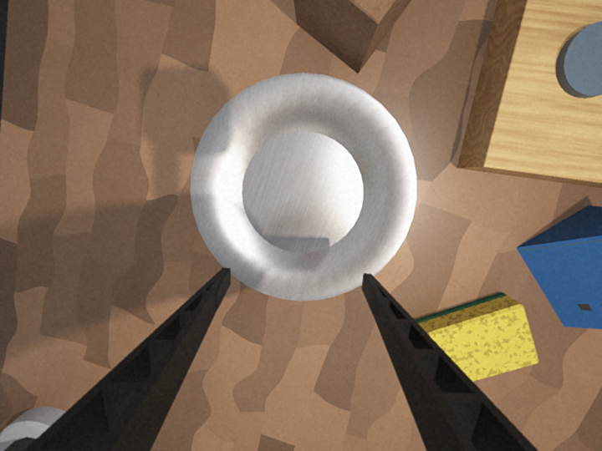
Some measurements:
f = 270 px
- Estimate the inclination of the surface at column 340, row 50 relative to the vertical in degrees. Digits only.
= 0
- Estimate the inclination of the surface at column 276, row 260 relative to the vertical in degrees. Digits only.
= 66
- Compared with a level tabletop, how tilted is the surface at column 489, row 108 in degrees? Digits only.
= 90
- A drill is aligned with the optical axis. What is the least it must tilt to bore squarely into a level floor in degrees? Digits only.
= 11
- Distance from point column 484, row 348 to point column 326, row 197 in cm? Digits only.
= 17.7
